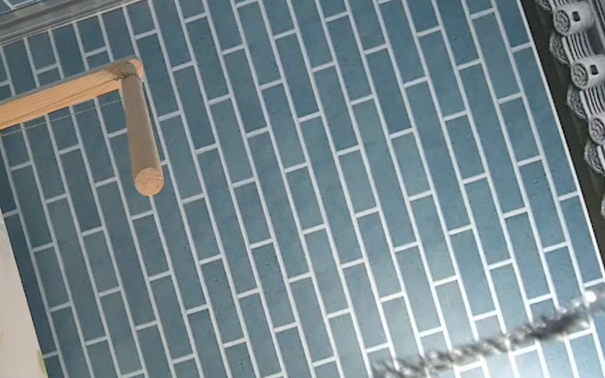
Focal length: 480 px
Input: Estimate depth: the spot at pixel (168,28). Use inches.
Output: 27.6
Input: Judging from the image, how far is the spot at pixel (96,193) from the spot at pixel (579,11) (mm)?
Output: 754
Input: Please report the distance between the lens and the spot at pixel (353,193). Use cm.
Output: 77.1
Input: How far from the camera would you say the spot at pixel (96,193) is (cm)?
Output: 69.0
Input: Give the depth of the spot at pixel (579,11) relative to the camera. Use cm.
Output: 83.8
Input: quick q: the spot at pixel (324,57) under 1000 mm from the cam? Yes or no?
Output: yes
